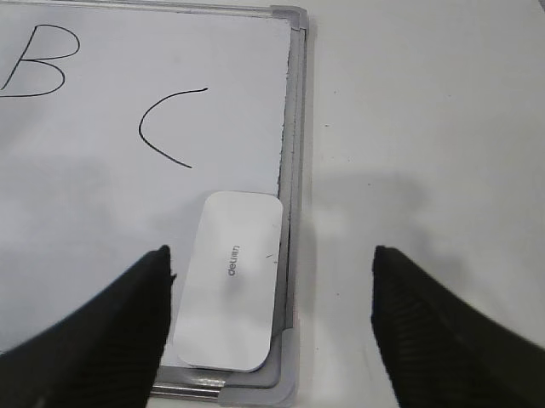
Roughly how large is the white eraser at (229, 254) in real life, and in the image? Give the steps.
Real size ~ 13.7 cm
Edges: (218, 368), (236, 191)
Size in the image = sqrt((236 - 218)**2 + (368 - 191)**2) = 178 px
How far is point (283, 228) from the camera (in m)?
0.354
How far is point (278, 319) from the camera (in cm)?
30.5
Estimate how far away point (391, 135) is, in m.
0.428
